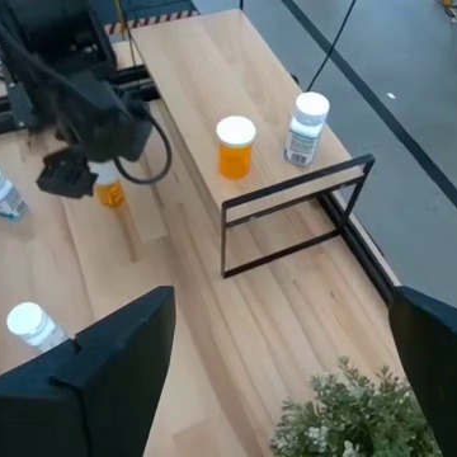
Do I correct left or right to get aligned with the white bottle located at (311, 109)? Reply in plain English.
Measured against the claw, the white bottle located at (311, 109) lies right.

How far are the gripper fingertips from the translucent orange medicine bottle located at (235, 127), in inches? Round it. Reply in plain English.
From the end effector fingertips to the translucent orange medicine bottle located at (235, 127) it is 15 in.

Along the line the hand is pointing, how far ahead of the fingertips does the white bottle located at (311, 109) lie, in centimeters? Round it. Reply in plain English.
Depth-wise, along the approach, the white bottle located at (311, 109) lies in front of the fingers by 40 cm.

